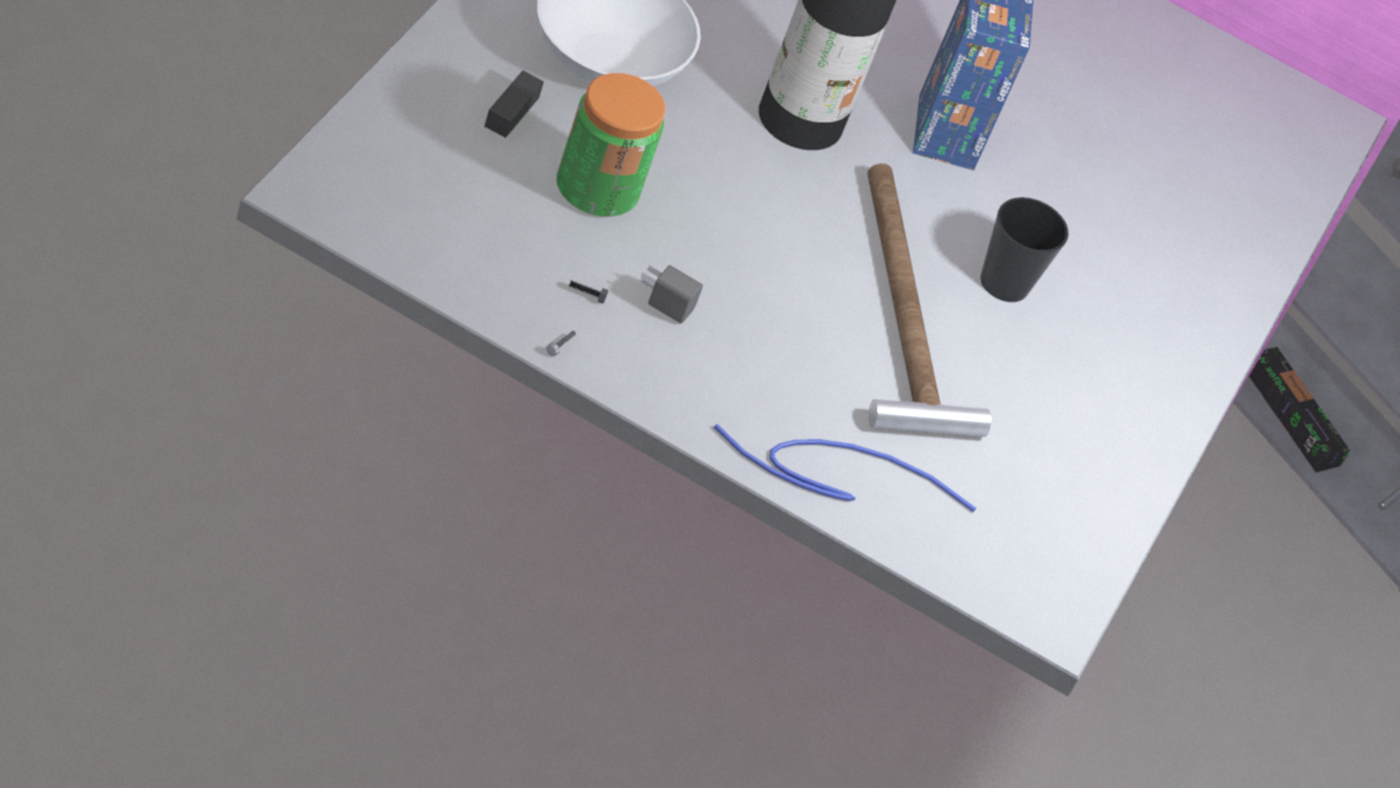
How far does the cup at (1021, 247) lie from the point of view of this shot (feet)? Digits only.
9.8
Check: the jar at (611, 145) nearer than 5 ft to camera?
no
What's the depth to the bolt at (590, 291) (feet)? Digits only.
9.5
